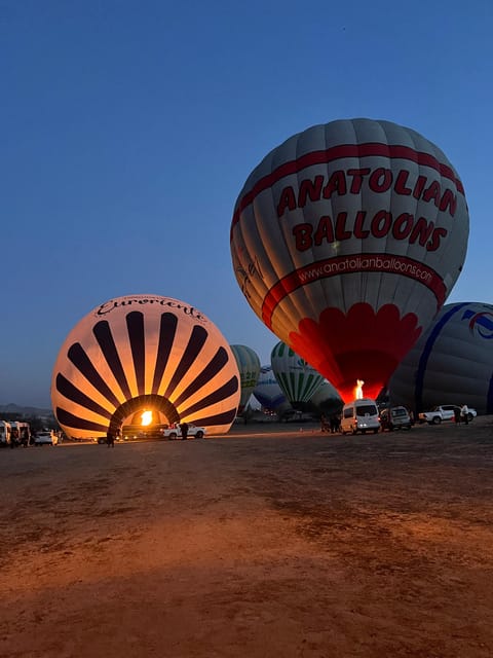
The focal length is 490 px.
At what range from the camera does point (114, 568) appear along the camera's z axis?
11.8 feet

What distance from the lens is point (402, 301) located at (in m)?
19.2

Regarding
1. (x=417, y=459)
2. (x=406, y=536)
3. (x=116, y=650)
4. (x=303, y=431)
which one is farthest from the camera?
(x=303, y=431)

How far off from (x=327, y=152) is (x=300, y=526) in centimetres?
1719

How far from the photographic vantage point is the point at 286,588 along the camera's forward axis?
119 inches

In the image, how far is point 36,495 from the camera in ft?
23.9

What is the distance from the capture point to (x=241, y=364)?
2159 inches

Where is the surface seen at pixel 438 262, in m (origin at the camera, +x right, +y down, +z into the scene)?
(7.71, -2.67, 19.59)

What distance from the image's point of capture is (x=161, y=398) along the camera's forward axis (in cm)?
2367

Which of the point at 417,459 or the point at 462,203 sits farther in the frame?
the point at 462,203

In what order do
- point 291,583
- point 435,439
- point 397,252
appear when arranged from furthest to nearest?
point 397,252
point 435,439
point 291,583

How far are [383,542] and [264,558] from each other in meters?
1.05

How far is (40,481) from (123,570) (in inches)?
244

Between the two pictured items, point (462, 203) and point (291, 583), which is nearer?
point (291, 583)

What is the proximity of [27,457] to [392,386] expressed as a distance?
834 inches

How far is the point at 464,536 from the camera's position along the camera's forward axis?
13.4 ft

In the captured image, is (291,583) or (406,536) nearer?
(291,583)

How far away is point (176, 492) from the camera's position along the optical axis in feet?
22.6

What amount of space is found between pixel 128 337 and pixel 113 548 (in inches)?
779

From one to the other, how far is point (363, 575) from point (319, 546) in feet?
2.45

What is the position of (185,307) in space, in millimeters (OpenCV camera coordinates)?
(-3308, -1140, 26344)

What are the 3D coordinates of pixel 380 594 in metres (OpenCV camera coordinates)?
(0.79, 1.57, 2.88)

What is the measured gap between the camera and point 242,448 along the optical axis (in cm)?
1492
